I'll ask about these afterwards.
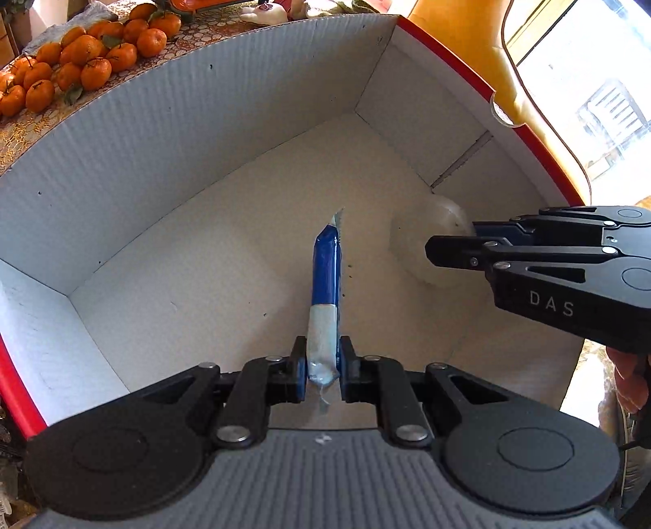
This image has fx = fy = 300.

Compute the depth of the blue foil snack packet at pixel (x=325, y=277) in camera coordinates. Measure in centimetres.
14.4cm

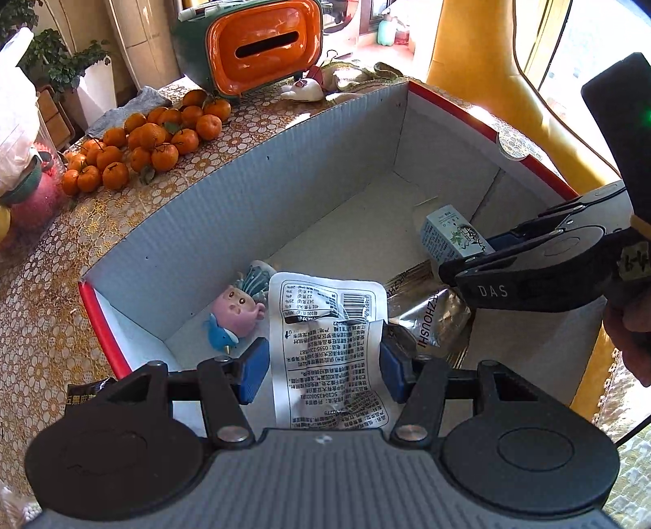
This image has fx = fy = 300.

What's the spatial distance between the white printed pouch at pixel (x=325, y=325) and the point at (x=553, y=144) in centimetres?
61.8cm

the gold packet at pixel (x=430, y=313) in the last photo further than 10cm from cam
yes

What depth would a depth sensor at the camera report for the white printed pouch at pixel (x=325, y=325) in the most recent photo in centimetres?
15.6cm

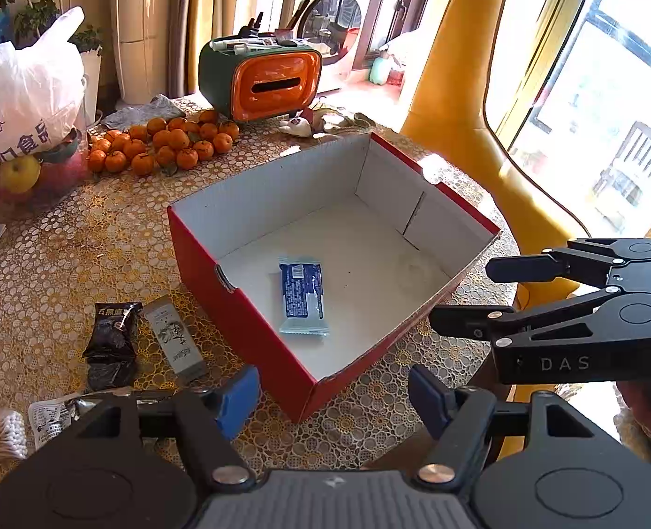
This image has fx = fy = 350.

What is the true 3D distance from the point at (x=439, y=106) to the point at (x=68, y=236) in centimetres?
77.5cm

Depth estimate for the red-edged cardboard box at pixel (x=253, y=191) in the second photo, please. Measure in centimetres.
18.6cm

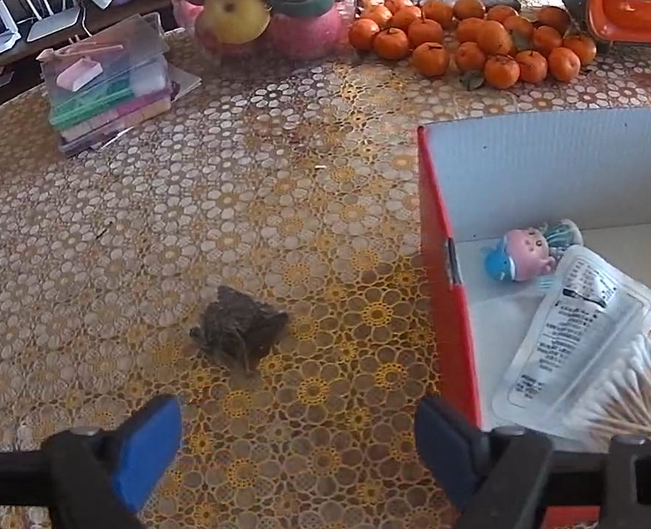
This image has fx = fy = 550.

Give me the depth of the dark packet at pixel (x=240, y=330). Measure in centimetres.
34.1cm

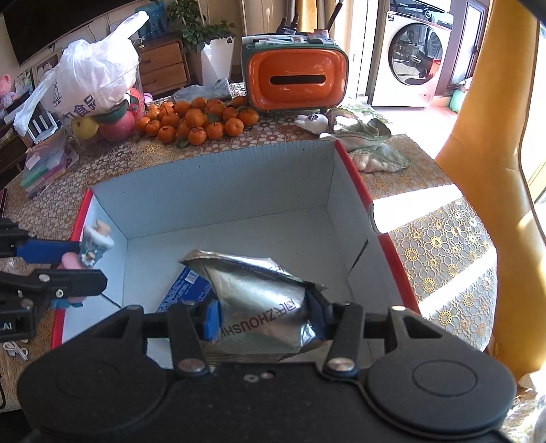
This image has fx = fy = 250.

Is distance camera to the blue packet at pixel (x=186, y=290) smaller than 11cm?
no

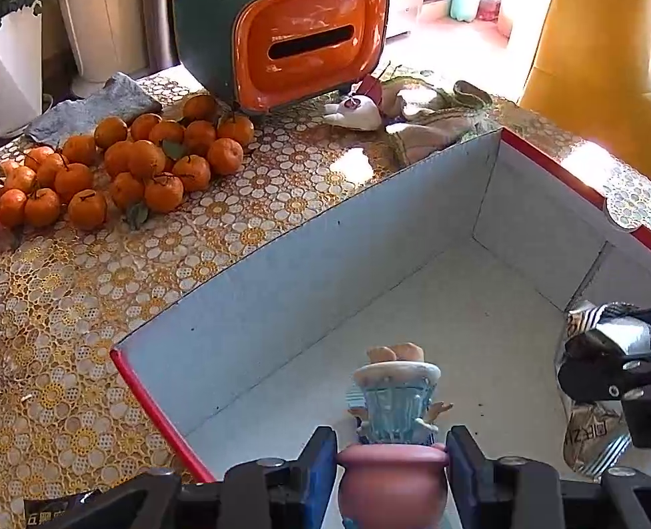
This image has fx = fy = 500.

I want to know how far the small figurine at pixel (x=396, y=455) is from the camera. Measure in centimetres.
11.7cm

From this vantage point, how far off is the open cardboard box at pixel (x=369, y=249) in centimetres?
30.4cm

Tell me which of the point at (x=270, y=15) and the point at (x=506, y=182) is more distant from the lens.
the point at (x=270, y=15)

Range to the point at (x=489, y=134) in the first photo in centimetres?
17.0cm

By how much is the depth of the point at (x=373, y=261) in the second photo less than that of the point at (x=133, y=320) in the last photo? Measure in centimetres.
9.3cm

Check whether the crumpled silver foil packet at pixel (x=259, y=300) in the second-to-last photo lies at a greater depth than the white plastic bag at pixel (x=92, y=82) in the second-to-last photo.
no

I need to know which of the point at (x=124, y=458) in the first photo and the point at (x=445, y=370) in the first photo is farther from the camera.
the point at (x=445, y=370) in the first photo

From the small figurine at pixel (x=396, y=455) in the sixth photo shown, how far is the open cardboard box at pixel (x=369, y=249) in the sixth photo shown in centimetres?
19.5cm

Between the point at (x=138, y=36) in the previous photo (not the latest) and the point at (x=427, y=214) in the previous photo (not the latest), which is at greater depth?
the point at (x=138, y=36) in the previous photo (not the latest)

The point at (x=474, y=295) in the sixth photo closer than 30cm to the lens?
no

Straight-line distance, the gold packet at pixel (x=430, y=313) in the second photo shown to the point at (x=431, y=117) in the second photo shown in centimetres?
16.0cm

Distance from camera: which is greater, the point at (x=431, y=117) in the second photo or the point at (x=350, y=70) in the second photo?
the point at (x=350, y=70) in the second photo

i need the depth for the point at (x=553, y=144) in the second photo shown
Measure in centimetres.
44.7cm

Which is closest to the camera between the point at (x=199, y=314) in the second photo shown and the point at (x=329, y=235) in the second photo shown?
the point at (x=199, y=314) in the second photo shown

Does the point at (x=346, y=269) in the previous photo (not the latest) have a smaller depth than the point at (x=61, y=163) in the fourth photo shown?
yes

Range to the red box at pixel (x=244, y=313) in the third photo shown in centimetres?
25.4cm

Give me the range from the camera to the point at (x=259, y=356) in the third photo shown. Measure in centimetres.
27.3cm

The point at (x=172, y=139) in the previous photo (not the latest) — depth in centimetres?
43.5cm

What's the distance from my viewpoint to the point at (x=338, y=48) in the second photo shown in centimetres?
150.3cm

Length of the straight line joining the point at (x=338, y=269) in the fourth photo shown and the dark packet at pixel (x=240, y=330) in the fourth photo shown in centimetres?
8.9cm

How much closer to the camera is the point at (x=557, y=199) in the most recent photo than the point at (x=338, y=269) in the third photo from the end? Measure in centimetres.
8.7cm

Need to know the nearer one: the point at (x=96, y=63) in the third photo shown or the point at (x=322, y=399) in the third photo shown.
the point at (x=322, y=399) in the third photo shown

